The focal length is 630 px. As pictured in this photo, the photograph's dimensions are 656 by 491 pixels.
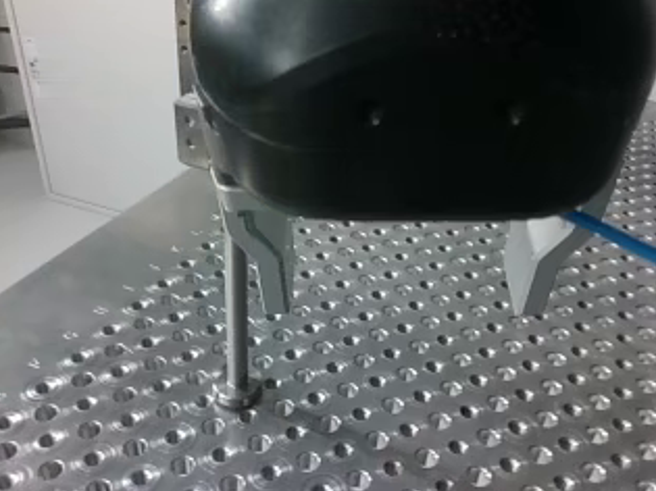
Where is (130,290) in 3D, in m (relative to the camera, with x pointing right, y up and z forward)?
(-0.097, -0.022, 0.315)

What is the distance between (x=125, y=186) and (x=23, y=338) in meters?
1.417

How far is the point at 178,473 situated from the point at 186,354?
0.063m

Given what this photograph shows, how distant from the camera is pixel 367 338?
0.295 metres

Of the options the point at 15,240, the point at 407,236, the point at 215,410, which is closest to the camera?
the point at 215,410

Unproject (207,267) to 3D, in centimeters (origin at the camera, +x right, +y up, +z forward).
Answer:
(-6.4, -1.2, 33.6)

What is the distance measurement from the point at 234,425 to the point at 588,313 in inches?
7.46

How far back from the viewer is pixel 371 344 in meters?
0.291

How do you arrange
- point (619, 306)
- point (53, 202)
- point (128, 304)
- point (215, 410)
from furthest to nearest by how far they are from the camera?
point (53, 202)
point (619, 306)
point (128, 304)
point (215, 410)

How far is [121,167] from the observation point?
1.611 metres

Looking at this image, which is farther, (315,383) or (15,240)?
(15,240)

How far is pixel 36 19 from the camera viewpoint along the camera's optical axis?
1483mm

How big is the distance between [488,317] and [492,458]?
89mm

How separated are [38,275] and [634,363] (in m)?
0.290

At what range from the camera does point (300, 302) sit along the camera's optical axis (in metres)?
0.315

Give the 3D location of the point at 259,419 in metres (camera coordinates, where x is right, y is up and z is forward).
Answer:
(-0.027, -0.069, 0.250)

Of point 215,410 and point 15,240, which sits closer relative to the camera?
point 215,410

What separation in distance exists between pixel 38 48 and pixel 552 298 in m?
1.513

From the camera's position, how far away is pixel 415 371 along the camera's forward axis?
0.278 m

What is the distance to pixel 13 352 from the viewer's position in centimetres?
27.4

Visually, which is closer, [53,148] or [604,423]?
[604,423]

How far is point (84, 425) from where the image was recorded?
0.244 m

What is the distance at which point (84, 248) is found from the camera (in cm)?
34.4
